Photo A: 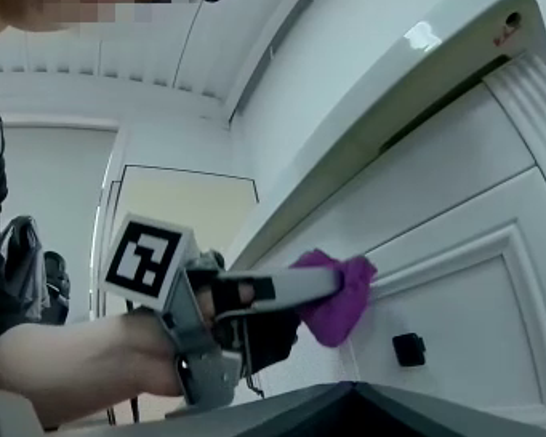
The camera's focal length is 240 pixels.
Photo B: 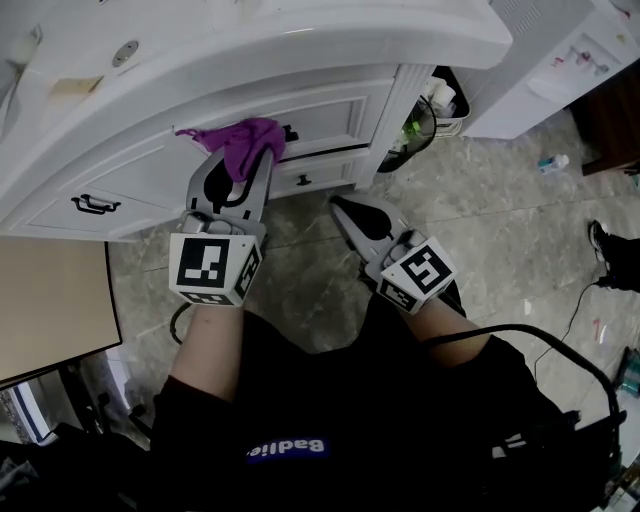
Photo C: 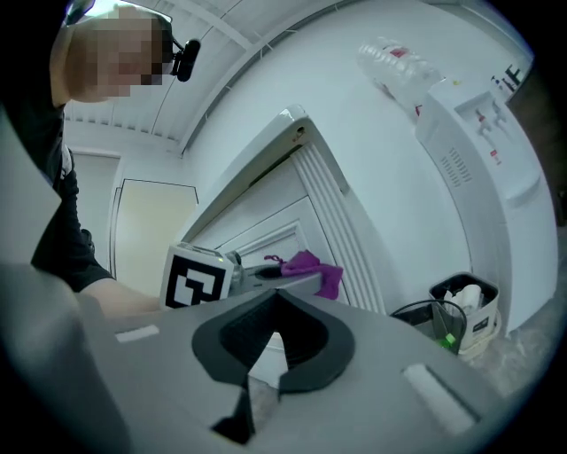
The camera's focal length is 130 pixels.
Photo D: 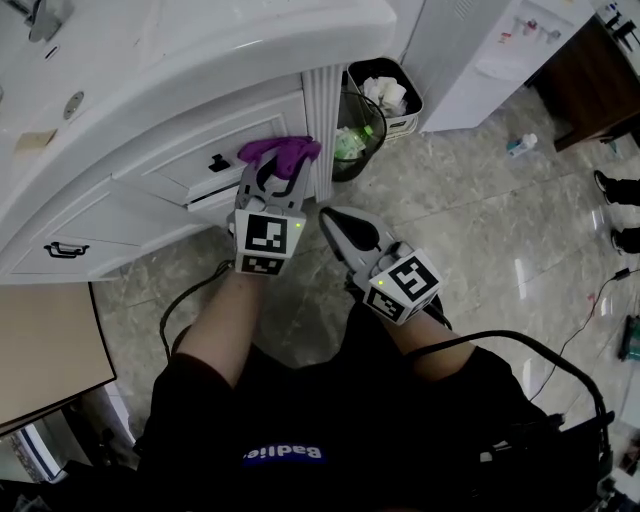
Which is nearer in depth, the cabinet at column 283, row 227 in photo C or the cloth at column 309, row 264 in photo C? I'd say the cloth.
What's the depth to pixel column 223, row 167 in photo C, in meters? The depth is 1.201 m.
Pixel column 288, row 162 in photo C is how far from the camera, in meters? I'd estimate 0.255 m.
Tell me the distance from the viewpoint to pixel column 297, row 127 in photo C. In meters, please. Pixel column 297, row 127 in photo C sits about 0.193 m away.
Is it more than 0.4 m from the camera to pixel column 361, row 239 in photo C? No.
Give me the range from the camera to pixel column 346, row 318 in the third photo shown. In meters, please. Looks like 0.060 m.
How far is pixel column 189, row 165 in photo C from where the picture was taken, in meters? Roughly 1.789 m.
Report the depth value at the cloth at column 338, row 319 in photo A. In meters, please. The cloth at column 338, row 319 in photo A sits about 0.189 m away.
